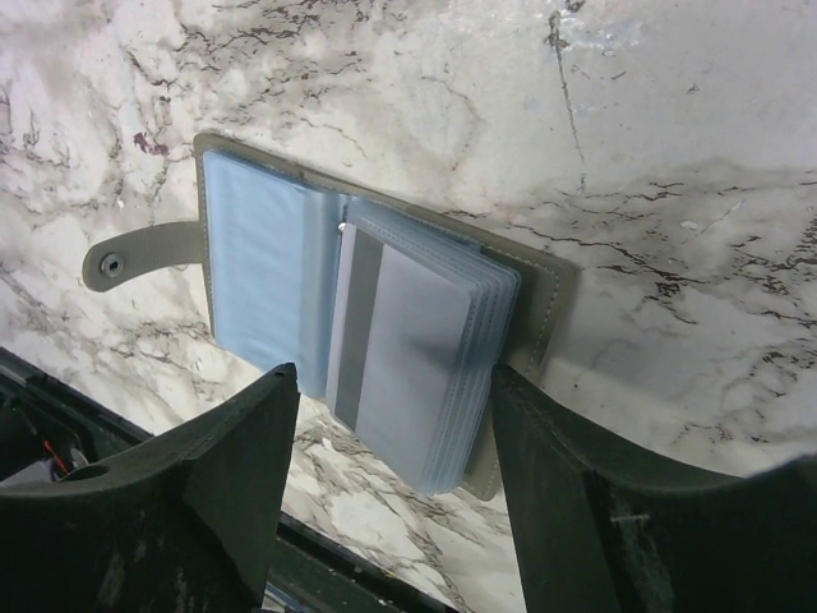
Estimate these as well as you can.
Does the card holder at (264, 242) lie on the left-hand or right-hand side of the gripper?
Left

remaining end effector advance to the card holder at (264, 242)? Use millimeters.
64 mm

